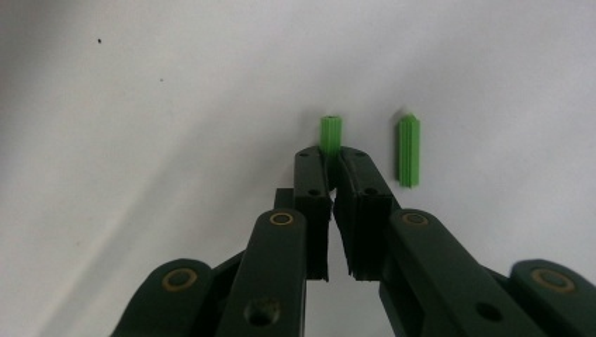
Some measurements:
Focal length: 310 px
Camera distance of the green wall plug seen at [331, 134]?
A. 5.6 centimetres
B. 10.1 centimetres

B. 10.1 centimetres

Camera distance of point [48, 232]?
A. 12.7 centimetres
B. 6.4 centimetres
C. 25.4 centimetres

A. 12.7 centimetres

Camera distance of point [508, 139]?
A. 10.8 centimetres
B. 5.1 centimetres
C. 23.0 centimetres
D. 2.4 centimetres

A. 10.8 centimetres

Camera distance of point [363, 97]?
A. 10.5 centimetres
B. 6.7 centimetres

A. 10.5 centimetres

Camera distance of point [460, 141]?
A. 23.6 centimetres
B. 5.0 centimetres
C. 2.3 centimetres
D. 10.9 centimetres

D. 10.9 centimetres

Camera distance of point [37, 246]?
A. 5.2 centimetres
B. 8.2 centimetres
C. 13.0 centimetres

C. 13.0 centimetres

